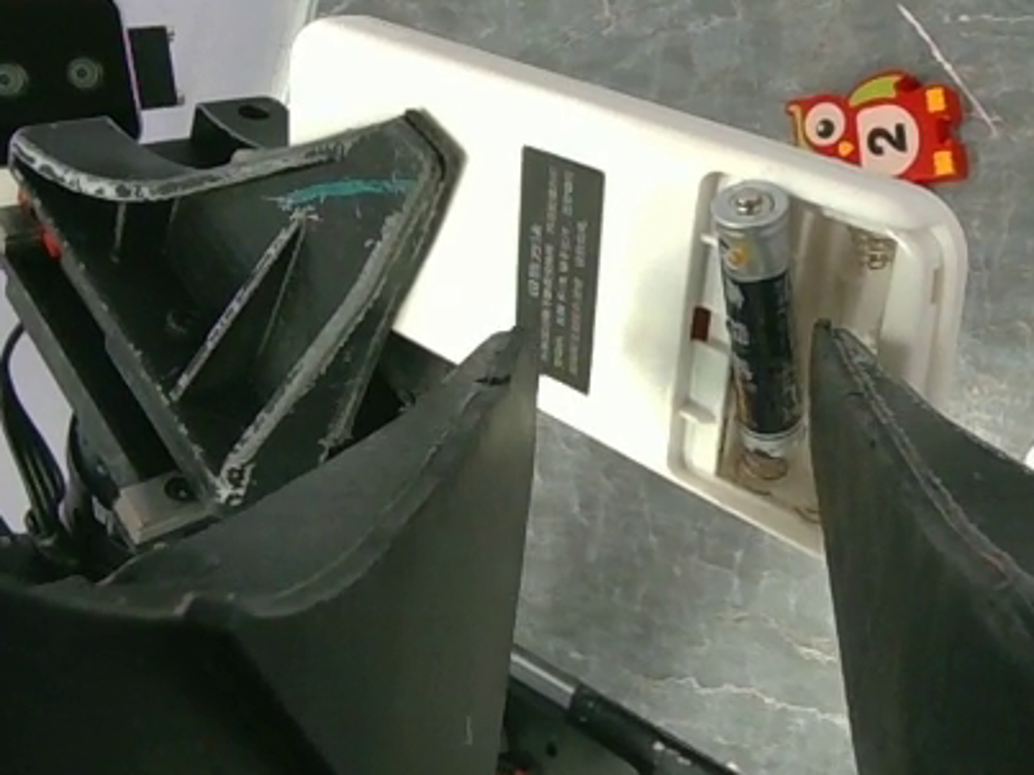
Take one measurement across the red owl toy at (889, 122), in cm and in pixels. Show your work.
True size ≈ 6.6 cm
Endpoints: (801, 99), (957, 141)
Size in the image = √((957 - 801)² + (141 - 99)²) = 162 px
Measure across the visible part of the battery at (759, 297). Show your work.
True size ≈ 4.2 cm
Endpoints: (748, 182), (777, 476)
Size in the image = √((777 - 748)² + (476 - 182)²) = 295 px
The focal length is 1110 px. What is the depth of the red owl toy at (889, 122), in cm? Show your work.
Depth = focal length · true size / size in the image = 1110 · 6.6 / 162 = 45.2 cm
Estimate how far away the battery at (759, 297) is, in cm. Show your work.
Depth = focal length · true size / size in the image = 1110 · 4.2 / 295 = 15.8 cm
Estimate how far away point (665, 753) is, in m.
0.49
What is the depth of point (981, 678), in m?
0.07
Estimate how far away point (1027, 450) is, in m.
0.42
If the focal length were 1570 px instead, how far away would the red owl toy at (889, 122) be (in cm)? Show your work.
Depth = focal length · true size / size in the image = 1570 · 6.6 / 162 = 64.0 cm
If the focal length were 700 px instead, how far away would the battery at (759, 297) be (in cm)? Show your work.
Depth = focal length · true size / size in the image = 700 · 4.2 / 295 = 10.0 cm
